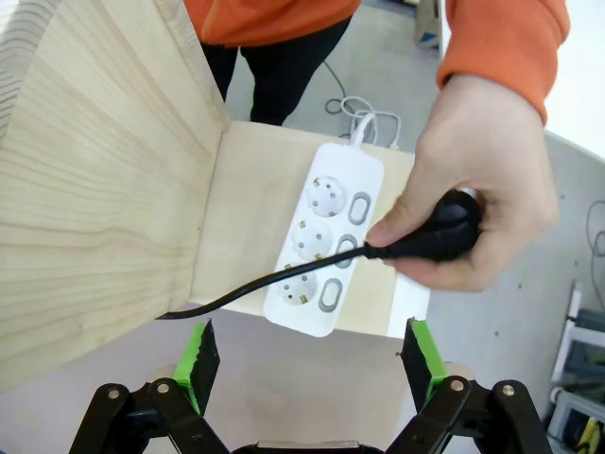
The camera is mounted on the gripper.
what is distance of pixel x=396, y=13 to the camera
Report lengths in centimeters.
Roughly 139.0 centimeters.
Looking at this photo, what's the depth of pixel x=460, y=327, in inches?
Roughly 51.3 inches.
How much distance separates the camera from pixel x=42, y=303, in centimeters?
Roughly 10.4 centimeters.
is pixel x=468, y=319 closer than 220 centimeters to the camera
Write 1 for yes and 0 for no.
1
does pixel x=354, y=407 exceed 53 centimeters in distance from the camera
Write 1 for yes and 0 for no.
0
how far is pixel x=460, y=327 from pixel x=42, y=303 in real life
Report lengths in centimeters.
Roughly 146.8 centimeters.
